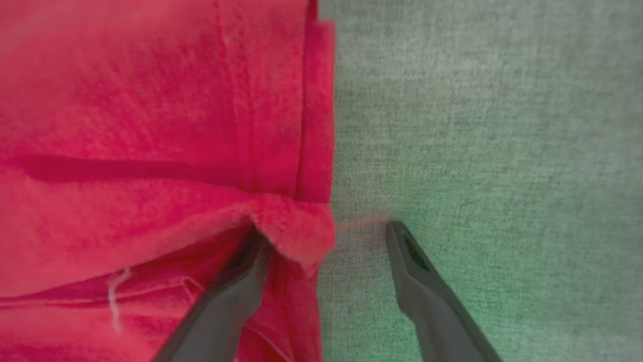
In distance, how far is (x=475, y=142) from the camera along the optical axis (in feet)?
0.34

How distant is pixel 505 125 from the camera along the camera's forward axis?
99mm

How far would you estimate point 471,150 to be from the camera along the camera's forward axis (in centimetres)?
10.3

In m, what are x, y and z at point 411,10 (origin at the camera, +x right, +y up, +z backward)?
(0.031, 0.058, -0.097)

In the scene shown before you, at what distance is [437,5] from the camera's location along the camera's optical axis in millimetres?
97

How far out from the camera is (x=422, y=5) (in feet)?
0.32

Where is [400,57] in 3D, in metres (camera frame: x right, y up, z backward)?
(0.027, 0.042, -0.097)

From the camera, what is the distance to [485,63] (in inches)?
3.85

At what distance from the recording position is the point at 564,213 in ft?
0.33

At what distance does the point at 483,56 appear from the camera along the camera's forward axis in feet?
0.32

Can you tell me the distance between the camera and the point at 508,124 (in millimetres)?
99
